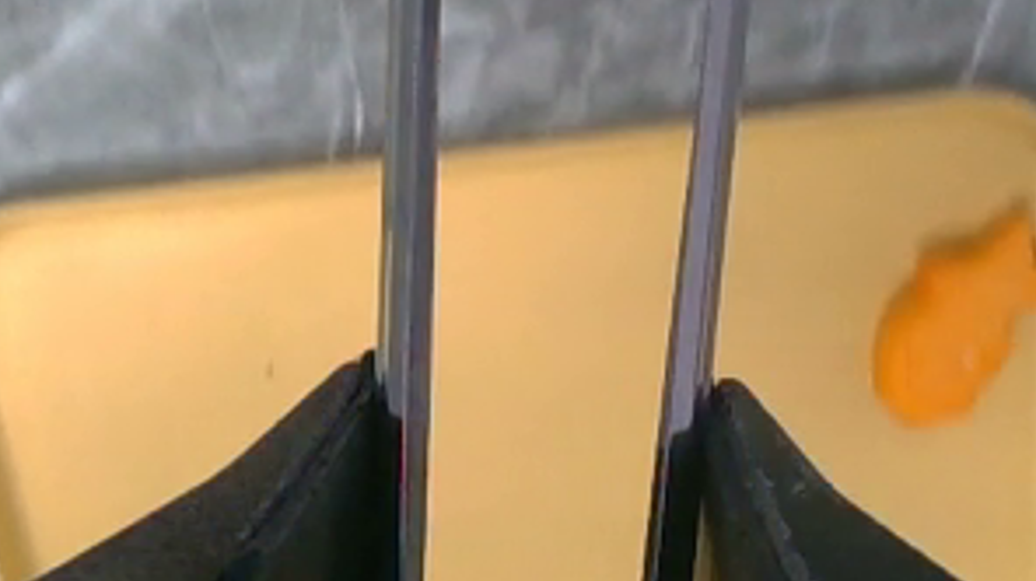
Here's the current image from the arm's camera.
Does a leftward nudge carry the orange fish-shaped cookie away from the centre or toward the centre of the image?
toward the centre

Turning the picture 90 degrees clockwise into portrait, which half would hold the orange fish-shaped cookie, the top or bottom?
bottom

